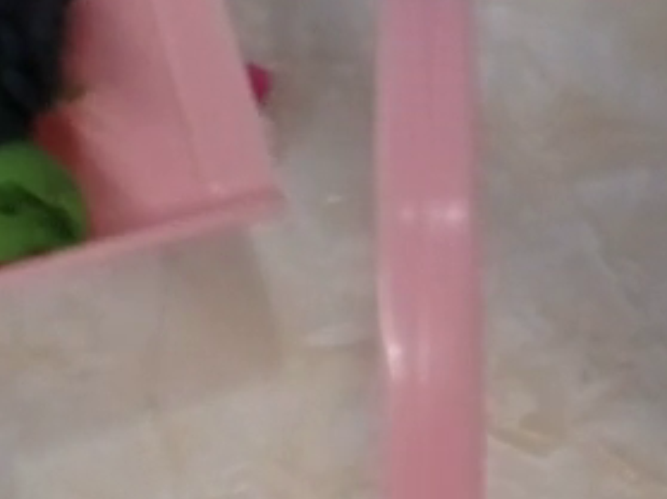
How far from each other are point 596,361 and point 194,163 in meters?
0.153

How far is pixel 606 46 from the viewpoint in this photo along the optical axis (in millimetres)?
375

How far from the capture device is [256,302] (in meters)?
0.354

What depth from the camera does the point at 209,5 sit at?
266mm

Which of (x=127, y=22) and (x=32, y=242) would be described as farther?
(x=127, y=22)

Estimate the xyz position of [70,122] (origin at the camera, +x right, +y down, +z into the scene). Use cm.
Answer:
(-5.7, -2.7, 26.2)

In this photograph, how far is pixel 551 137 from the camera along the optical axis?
1.210 ft

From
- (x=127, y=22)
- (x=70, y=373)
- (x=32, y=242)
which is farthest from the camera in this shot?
(x=70, y=373)

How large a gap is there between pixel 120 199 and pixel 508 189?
143 mm

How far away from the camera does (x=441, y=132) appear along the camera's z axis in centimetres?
11.5

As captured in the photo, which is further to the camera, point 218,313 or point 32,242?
point 218,313

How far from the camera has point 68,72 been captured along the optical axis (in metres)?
0.263

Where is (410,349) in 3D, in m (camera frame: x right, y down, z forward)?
(0.007, 0.009, 0.109)

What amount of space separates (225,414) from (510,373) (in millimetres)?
84

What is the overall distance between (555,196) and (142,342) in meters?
0.131

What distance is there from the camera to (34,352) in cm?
34.6

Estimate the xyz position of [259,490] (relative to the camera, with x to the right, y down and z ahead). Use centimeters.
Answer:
(-2.1, 6.9, 34.6)

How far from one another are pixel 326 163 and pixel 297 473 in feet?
0.299

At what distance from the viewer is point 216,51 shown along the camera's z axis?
0.265 meters

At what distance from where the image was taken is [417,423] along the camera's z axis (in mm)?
110

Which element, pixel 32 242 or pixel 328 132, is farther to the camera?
pixel 328 132

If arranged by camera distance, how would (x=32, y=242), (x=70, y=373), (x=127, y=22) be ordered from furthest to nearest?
1. (x=70, y=373)
2. (x=127, y=22)
3. (x=32, y=242)
